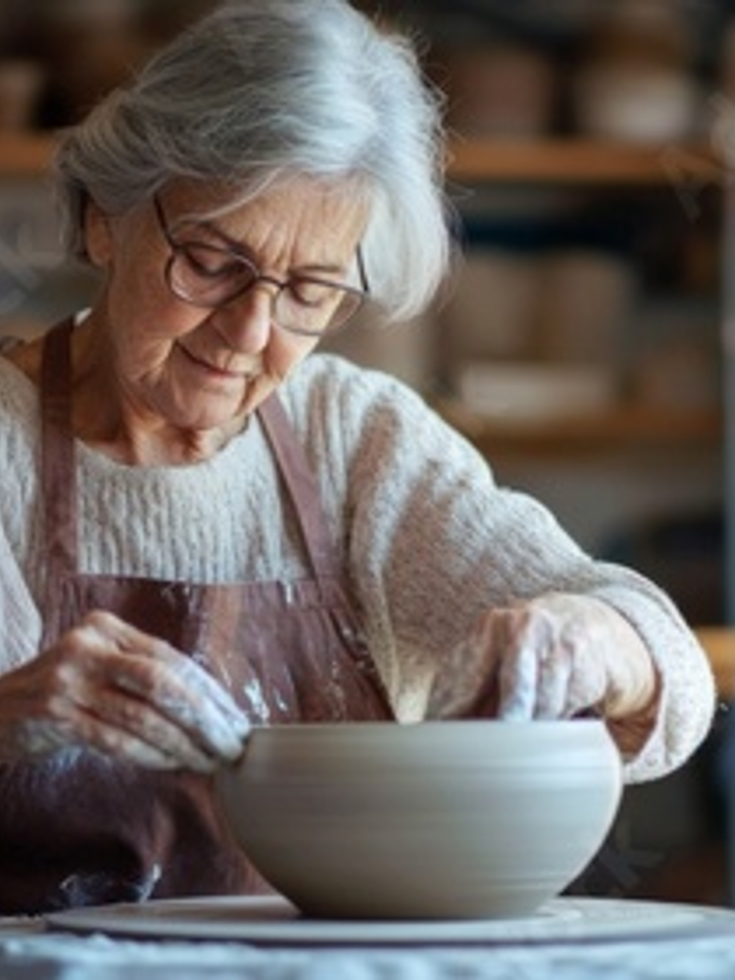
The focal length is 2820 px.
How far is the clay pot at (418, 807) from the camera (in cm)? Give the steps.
Edge pixels: (216, 797), (621, 797)
Real size ~ 25.1 cm
Apparent size = 621 - 216 = 405 px
Distance = focal length * real size / apparent size = 2820 * 25.1 / 405 = 174.8 cm
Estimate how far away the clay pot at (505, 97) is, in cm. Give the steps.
Edge pixels: (442, 83), (554, 83)
Real size ~ 20.4 cm
Apparent size = 554 - 442 = 112 px
Distance = focal length * real size / apparent size = 2820 * 20.4 / 112 = 513.6 cm
